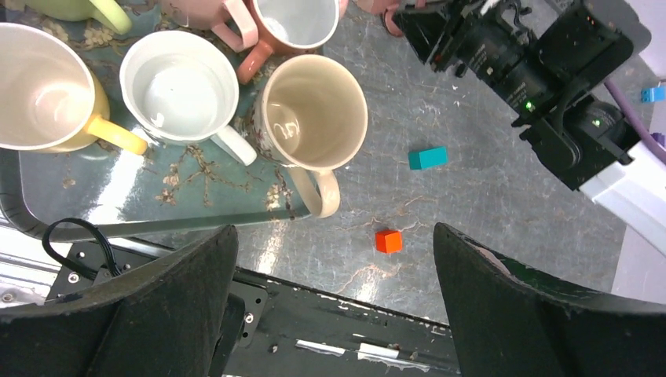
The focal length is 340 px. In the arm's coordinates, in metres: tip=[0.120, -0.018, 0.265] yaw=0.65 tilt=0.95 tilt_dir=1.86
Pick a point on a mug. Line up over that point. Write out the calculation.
Mug: at (54, 114)
Spot straight below the gripper: (235, 202)
Error right in the picture ≈ -0.160 m
Error up in the picture ≈ 0.085 m
Picture right, in the arm's axes = (cos(yaw), sin(yaw)) = (cos(0.65), sin(0.65)) = (0.796, 0.605)
Picture up, in the arm's axes = (-sin(yaw), cos(yaw)) = (-0.605, 0.796)
Move = error right · picture right + error up · picture up = -0.160 · (0.796, 0.605) + 0.085 · (-0.605, 0.796) = (-0.179, -0.029) m
New position = tip + move = (0.120, -0.018) + (-0.179, -0.029) = (-0.059, -0.047) m
Length of the move = √((-0.179)² + (-0.029)²) = 0.181 m
Already lined up (within 0.02 m)? 0.181 ≥ 0.02, so no
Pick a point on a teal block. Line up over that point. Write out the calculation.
Teal block: at (426, 159)
Spot straight below the gripper: (235, 202)
Error right in the picture ≈ 0.257 m
Error up in the picture ≈ 0.054 m
Picture right, in the arm's axes = (cos(yaw), sin(yaw)) = (cos(0.65), sin(0.65)) = (0.796, 0.605)
Picture up, in the arm's axes = (-sin(yaw), cos(yaw)) = (-0.605, 0.796)
Move = error right · picture right + error up · picture up = 0.257 · (0.796, 0.605) + 0.054 · (-0.605, 0.796) = (0.172, 0.198) m
New position = tip + move = (0.120, -0.018) + (0.172, 0.198) = (0.292, 0.180) m
Length of the move = √(0.172² + 0.198²) = 0.262 m
Already lined up (within 0.02 m)? 0.262 ≥ 0.02, so no
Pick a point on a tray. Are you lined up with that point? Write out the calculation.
Tray: at (181, 188)
Spot straight below the gripper: (235, 202)
Error right in the picture ≈ -0.055 m
Error up in the picture ≈ 0.017 m
Picture right, in the arm's axes = (cos(yaw), sin(yaw)) = (cos(0.65), sin(0.65)) = (0.796, 0.605)
Picture up, in the arm's axes = (-sin(yaw), cos(yaw)) = (-0.605, 0.796)
Move = error right · picture right + error up · picture up = -0.055 · (0.796, 0.605) + 0.017 · (-0.605, 0.796) = (-0.054, -0.020) m
New position = tip + move = (0.120, -0.018) + (-0.054, -0.020) = (0.066, -0.038) m
Length of the move = √((-0.054)² + (-0.020)²) = 0.058 m
Lined up (within 0.02 m)? 0.058 ≥ 0.02, so no
